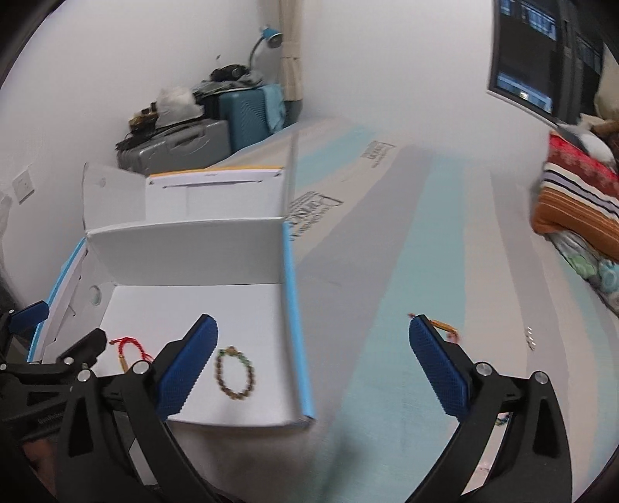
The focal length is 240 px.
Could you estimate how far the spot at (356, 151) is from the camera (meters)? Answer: 0.91 m
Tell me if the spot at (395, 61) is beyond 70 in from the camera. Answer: no
